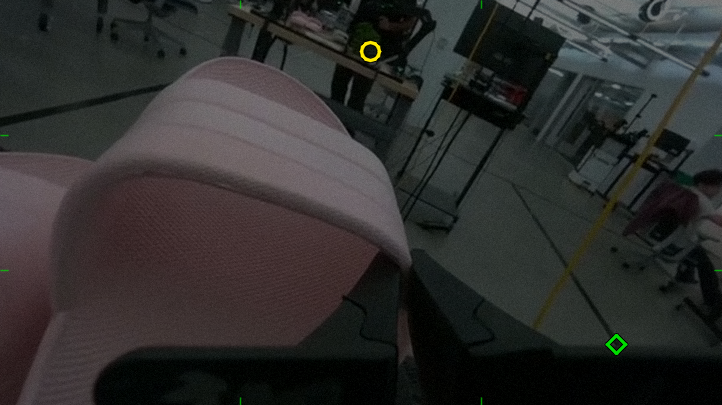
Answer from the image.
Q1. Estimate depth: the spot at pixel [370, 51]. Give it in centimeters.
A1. 246 cm.

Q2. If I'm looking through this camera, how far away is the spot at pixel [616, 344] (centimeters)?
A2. 231 cm.

